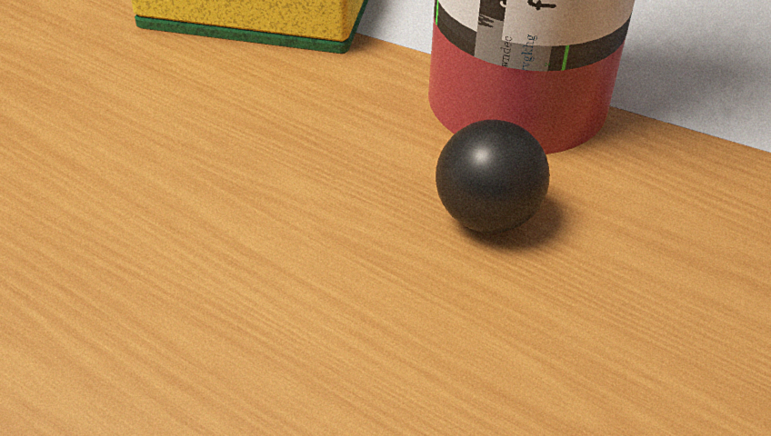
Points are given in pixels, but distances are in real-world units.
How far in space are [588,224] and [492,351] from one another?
7.1 cm

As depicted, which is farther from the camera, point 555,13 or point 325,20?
point 325,20

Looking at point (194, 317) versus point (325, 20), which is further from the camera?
point (325, 20)

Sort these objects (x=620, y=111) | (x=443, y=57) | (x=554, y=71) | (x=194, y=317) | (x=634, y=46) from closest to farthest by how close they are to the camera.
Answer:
1. (x=194, y=317)
2. (x=554, y=71)
3. (x=443, y=57)
4. (x=620, y=111)
5. (x=634, y=46)

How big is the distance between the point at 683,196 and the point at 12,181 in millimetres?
253

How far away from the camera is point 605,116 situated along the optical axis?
1.222 feet

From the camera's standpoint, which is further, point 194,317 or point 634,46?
point 634,46

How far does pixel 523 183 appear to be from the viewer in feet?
0.99

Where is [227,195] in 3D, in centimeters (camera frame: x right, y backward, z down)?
(-5.9, -33.8, -0.8)

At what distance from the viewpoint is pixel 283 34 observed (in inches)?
15.98

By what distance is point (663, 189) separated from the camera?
0.34 metres

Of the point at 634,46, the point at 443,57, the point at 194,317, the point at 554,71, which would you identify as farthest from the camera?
the point at 634,46

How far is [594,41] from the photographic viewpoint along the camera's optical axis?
327 millimetres

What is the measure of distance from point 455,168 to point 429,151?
0.06 metres

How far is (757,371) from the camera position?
284mm

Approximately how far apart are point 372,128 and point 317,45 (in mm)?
60

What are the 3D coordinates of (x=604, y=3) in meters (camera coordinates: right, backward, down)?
(0.076, -0.316, -0.075)

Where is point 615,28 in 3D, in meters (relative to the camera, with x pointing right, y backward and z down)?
(0.084, -0.331, -0.069)

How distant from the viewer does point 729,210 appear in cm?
33.8

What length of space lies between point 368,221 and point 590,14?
0.11 meters

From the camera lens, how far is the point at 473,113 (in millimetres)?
353

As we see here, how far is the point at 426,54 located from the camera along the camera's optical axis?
1.337 ft

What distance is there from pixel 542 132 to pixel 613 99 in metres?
0.05
